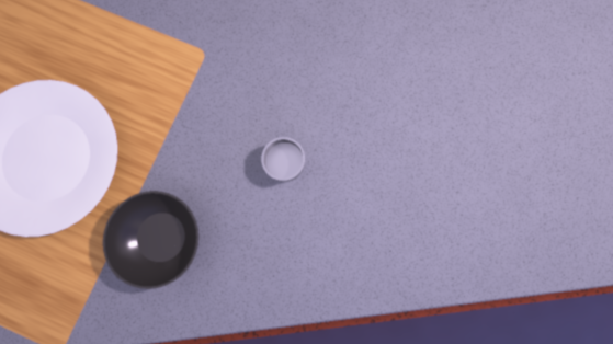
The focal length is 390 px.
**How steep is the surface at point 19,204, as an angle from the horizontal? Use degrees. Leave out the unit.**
20

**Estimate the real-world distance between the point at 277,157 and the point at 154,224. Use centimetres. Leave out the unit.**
19.0

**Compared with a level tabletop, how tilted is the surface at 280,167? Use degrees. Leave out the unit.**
0

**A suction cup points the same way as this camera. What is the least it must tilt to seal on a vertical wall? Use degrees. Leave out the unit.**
84

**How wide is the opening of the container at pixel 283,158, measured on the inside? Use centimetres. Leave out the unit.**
5.2

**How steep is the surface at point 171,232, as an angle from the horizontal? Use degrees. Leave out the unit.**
0

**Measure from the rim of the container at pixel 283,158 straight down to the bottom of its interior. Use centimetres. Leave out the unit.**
2.5

